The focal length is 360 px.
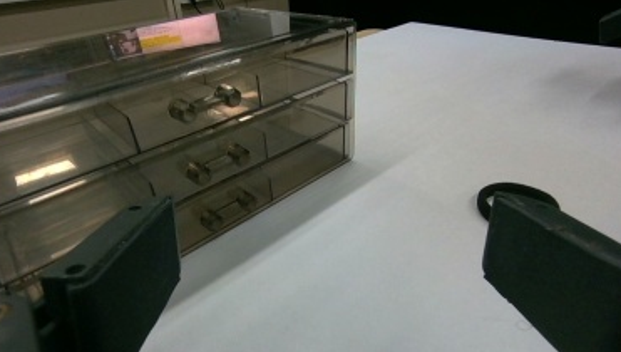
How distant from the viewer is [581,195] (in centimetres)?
24.2

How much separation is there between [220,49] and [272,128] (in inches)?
2.10

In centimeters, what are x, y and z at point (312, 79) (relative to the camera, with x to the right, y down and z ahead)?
(0.1, -6.1, 23.3)

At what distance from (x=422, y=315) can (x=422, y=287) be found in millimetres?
18

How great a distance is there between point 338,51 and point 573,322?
0.20 meters

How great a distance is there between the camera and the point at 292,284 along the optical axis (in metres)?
0.19

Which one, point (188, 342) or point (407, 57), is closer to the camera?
point (188, 342)

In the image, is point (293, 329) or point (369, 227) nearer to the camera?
point (293, 329)

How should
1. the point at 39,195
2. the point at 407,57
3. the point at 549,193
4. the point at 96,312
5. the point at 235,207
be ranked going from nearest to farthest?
the point at 96,312
the point at 39,195
the point at 235,207
the point at 549,193
the point at 407,57

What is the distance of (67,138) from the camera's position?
15.2 centimetres

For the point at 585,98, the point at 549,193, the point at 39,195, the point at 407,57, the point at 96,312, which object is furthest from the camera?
the point at 407,57

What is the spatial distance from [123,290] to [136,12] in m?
1.61

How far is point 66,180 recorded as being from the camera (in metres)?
0.16

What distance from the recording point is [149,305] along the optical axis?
0.08 meters

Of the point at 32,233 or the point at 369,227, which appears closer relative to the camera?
the point at 32,233

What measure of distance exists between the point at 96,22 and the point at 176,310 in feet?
4.90

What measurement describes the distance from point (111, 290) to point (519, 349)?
6.46 inches

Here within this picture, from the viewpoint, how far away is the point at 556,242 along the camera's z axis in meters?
0.07

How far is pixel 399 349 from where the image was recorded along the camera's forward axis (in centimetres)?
15.7

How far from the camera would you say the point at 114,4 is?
1.34 m

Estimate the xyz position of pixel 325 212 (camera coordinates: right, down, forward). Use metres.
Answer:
(0.010, 0.024, 0.239)

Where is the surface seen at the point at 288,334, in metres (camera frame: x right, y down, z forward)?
(-0.010, 0.073, 0.164)

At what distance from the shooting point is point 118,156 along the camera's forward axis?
0.17m
